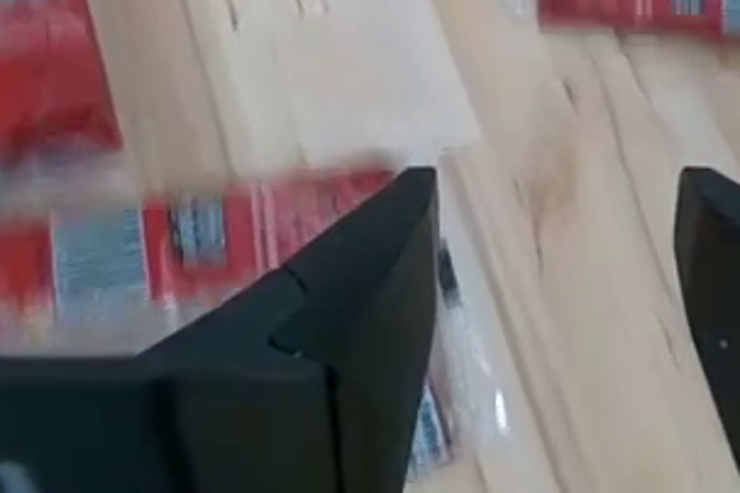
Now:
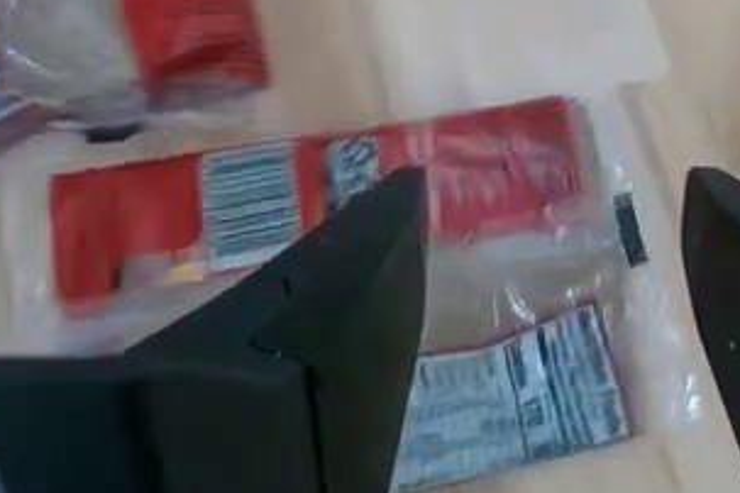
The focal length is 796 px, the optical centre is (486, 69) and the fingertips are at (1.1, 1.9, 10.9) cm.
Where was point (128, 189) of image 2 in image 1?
out of view
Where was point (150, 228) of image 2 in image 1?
out of view
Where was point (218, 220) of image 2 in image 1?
[67, 273]
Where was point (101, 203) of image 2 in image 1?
out of view
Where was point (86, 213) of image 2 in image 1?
out of view
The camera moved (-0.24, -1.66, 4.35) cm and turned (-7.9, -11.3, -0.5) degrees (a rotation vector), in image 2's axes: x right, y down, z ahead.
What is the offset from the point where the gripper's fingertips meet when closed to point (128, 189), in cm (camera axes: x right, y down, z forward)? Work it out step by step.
Match in image 1: out of view, so can't triangulate
Estimated depth ≈ 23.3 cm
Right of the camera = (x − centre x) × depth / focal length = (128 − 486) × 23.3 / 796 = -10.5 cm
Down from the camera = (y − centre y) × depth / focal length = (189 − 69) × 23.3 / 796 = 3.5 cm
Offset = (right, down, depth) − fingertips = (-10.5, 3.5, 23.3) − (1.1, 1.9, 10.9) = (-11.6, 1.6, 12.4) cm
Would the fingertips close on that exact spot? no
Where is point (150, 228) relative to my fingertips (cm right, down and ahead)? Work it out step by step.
Match in image 1: out of view, so can't triangulate
Estimated depth ≈ 22.6 cm
Right of the camera = (x − centre x) × depth / focal length = (150 − 486) × 22.6 / 796 = -9.5 cm
Down from the camera = (y − centre y) × depth / focal length = (228 − 69) × 22.6 / 796 = 4.5 cm
Offset = (right, down, depth) − fingertips = (-9.5, 4.5, 22.6) − (1.1, 1.9, 10.9) = (-10.6, 2.6, 11.7) cm
Would the fingertips close on that exact spot? no
